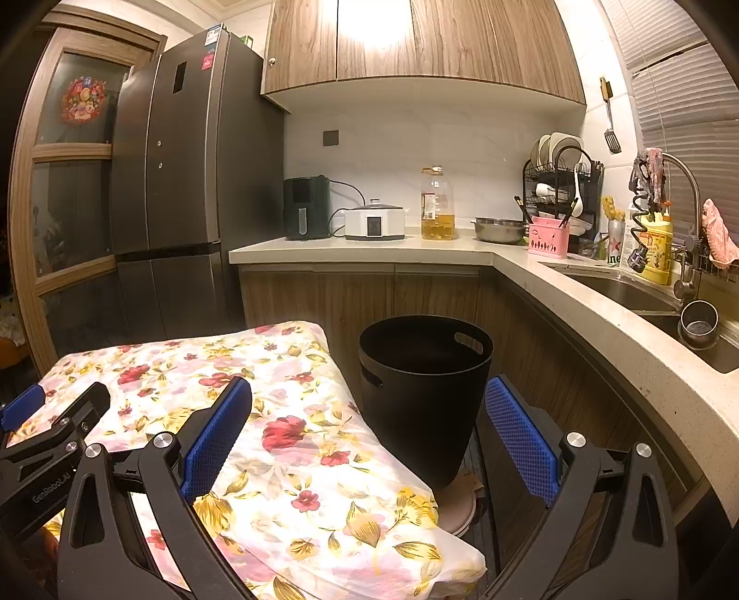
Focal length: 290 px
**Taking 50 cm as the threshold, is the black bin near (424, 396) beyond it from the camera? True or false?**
False.

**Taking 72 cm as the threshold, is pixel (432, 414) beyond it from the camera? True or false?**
False.

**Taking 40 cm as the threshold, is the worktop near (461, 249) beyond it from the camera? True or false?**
True.

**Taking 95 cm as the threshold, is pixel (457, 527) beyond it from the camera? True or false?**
False.

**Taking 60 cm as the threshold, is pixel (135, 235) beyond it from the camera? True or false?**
True.

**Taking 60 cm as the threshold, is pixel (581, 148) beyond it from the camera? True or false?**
True.

